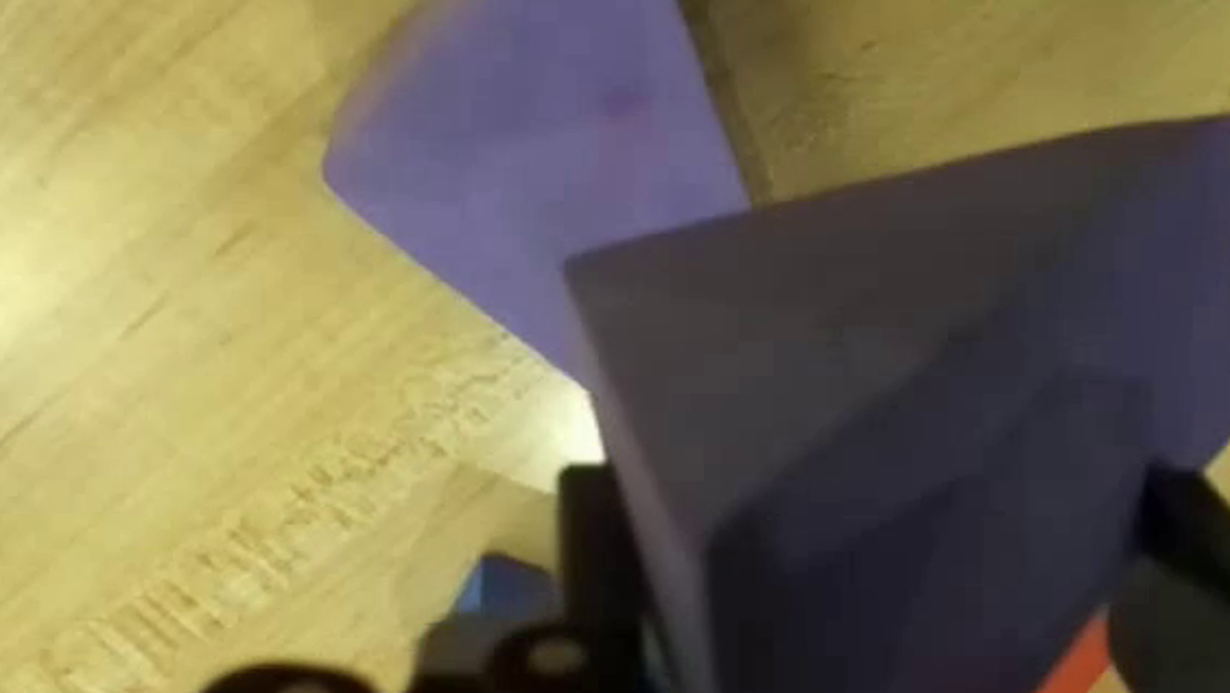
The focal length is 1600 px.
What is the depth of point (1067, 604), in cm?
15.2
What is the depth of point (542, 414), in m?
0.340
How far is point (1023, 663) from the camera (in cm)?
14.8
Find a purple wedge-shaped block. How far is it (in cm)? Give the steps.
Position in the image: (525, 145)
Opposite edges: (437, 274), (675, 1)
Apparent span = sqrt((675 - 437)^2 + (274 - 1)^2) = 362 px
Real span ≈ 6.2 cm
Distance = focal length * real span / apparent span = 1600 * 6.2 / 362 = 27.4 cm
